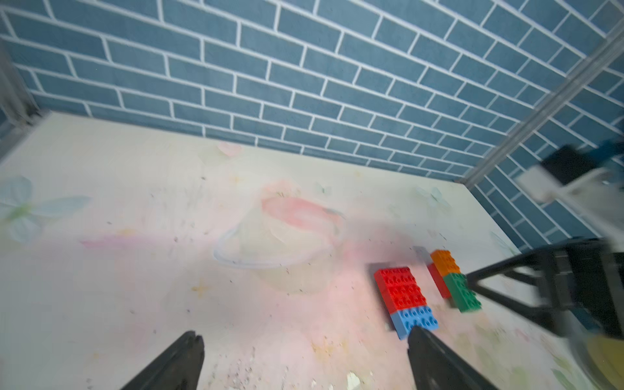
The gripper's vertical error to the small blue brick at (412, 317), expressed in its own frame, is 19.2 centimeters down.
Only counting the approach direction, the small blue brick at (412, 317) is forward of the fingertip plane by 15.8 centimeters.
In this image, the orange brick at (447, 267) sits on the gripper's right.
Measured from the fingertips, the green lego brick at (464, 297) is 40.9 centimeters away.
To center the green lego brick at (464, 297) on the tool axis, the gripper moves 27.9 centimeters right and 21.2 centimeters down.
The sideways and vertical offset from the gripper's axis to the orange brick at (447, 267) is 26.7 centimeters right and 18.8 centimeters down.
